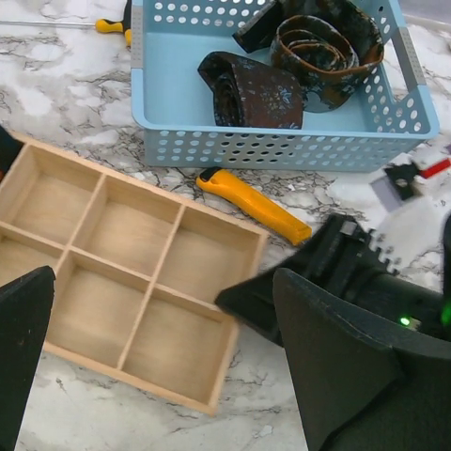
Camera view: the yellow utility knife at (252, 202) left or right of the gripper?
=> Right
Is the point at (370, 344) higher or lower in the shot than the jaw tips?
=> Lower
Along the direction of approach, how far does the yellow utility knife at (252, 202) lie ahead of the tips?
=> 17.9 centimeters
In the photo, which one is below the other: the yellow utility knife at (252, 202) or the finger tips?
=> The finger tips
